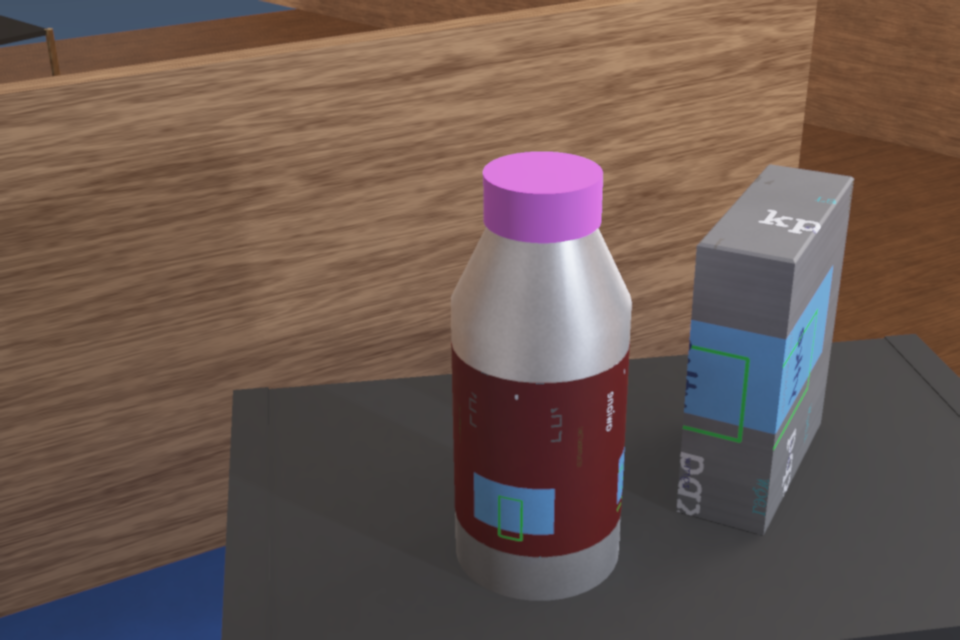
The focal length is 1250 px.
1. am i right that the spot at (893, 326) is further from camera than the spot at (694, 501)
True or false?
True
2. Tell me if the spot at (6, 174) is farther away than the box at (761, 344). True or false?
True
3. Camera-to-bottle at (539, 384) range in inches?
The bottle at (539, 384) sits 12.4 inches from the camera.
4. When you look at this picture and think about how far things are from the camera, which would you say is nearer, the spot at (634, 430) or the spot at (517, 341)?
Of the spot at (634, 430) and the spot at (517, 341), the lower depth value goes to the spot at (517, 341).
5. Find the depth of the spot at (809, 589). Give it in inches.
Along the camera's viewing axis, the spot at (809, 589) is 13.7 inches out.
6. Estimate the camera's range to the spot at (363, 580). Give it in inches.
The spot at (363, 580) sits 13.9 inches from the camera.
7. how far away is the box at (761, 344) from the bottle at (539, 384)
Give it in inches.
The real-world distance between the bottle at (539, 384) and the box at (761, 344) is approximately 2.8 inches.
